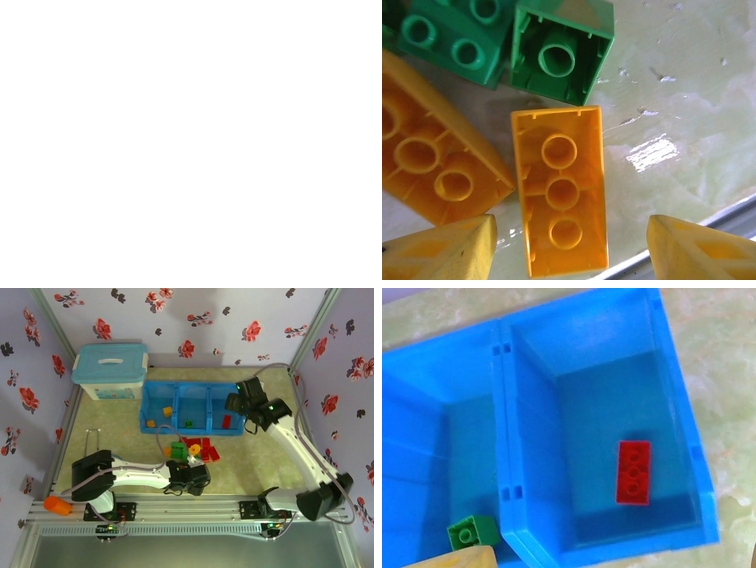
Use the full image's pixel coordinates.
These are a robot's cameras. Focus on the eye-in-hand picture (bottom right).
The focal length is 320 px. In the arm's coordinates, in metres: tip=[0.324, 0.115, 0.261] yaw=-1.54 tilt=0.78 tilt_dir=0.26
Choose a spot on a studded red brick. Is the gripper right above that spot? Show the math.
Studded red brick: pixel (633, 472)
Where the gripper would land: (673, 544)
Error right in the picture ≈ -0.038 m
Error up in the picture ≈ 0.070 m
Picture right, in the arm's axes = (cos(yaw), sin(yaw)) = (cos(-1.54), sin(-1.54)) = (0.031, -1.000)
Picture up, in the arm's axes = (-sin(yaw), cos(yaw)) = (1.000, 0.031)
Move = error right × picture right + error up × picture up = -0.038 × (0.031, -1.000) + 0.070 × (1.000, 0.031) = (0.069, 0.040) m
Target = tip + move = (0.324, 0.115) + (0.069, 0.040) = (0.393, 0.155) m
Distance to move = √(0.069² + 0.040²) = 0.080 m
Lined up (within 0.02 m)? 0.080 ≥ 0.02, so no
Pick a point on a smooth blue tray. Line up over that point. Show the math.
Smooth blue tray: pixel (682, 399)
Where the gripper would land: (673, 544)
Error right in the picture ≈ 0.019 m
Error up in the picture ≈ 0.107 m
Picture right, in the arm's axes = (cos(yaw), sin(yaw)) = (cos(-1.54), sin(-1.54)) = (0.031, -1.000)
Picture up, in the arm's axes = (-sin(yaw), cos(yaw)) = (1.000, 0.031)
Move = error right × picture right + error up × picture up = 0.019 × (0.031, -1.000) + 0.107 × (1.000, 0.031) = (0.108, -0.016) m
Target = tip + move = (0.324, 0.115) + (0.108, -0.016) = (0.432, 0.099) m
Distance to move = √(0.108² + (-0.016)²) = 0.109 m
Already lined up (within 0.02 m)? 0.109 ≥ 0.02, so no
